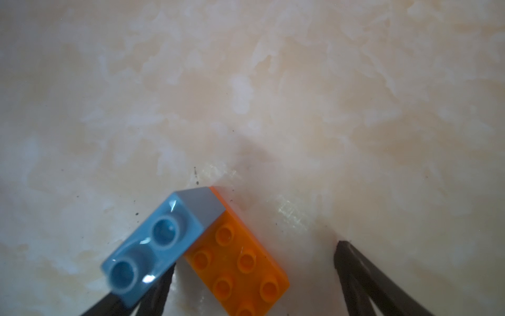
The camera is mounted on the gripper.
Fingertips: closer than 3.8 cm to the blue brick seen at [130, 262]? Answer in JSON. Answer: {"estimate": false}
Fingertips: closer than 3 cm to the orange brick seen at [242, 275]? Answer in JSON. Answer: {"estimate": true}
